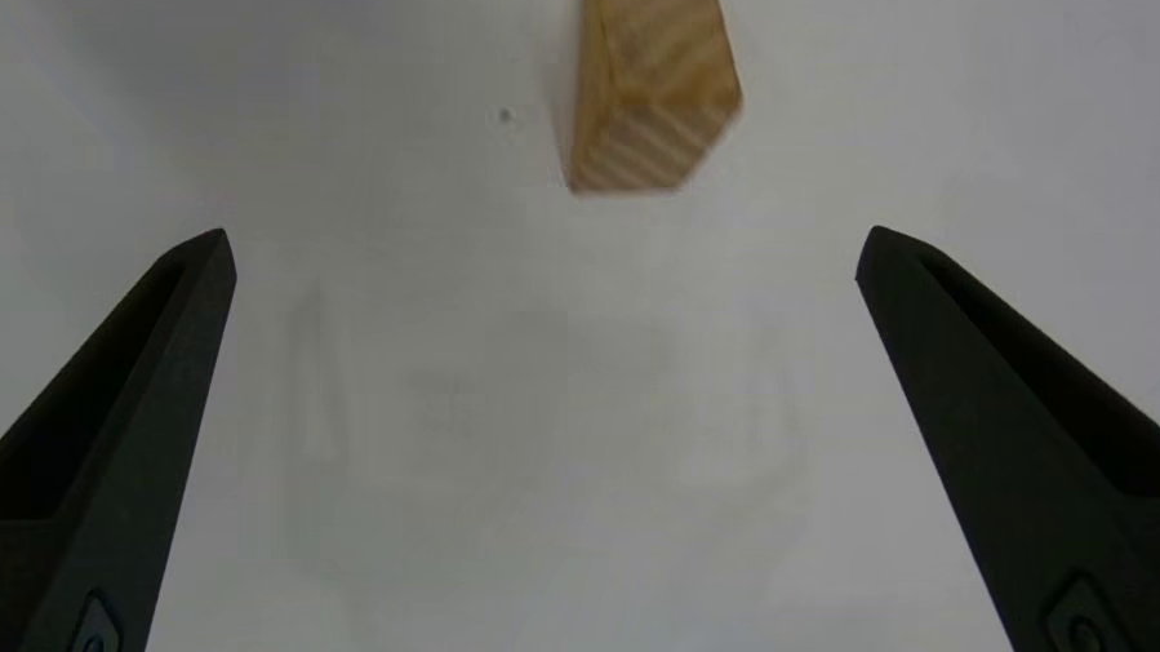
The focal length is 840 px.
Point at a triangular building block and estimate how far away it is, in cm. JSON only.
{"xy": [652, 71], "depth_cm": 15.8}
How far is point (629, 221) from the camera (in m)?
0.188
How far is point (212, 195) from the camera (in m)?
0.168
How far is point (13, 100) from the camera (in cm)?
15.3
